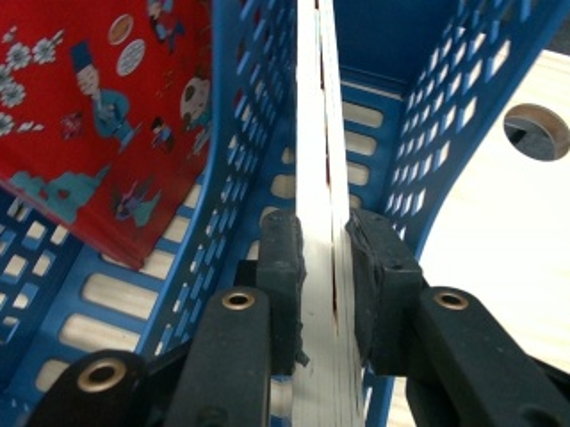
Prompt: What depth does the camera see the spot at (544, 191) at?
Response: 0.259 m

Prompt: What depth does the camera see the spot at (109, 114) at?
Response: 0.155 m

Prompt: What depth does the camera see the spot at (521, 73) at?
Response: 0.098 m

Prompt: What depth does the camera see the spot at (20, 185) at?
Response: 0.130 m

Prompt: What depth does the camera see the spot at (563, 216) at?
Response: 0.252 m

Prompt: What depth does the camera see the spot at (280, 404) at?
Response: 0.192 m

